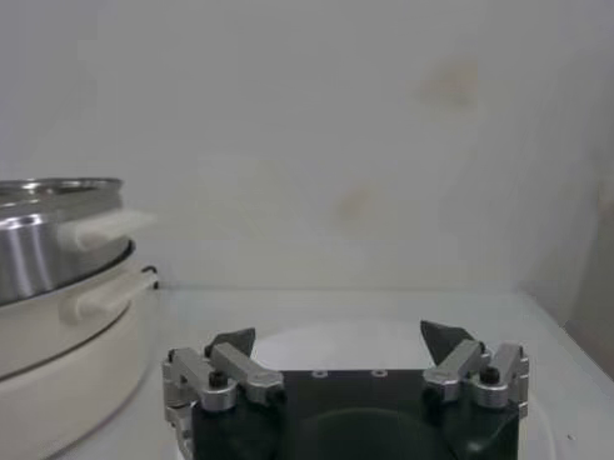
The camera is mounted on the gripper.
If I'm looking through this camera, how far away is the point at x=542, y=215?
=> 646 mm
From the camera, how far is the point at x=98, y=369?
=> 385 mm
Estimate depth: the point at x=527, y=106.
=> 610 mm
Give me the depth of the point at x=286, y=44.
=> 622 mm
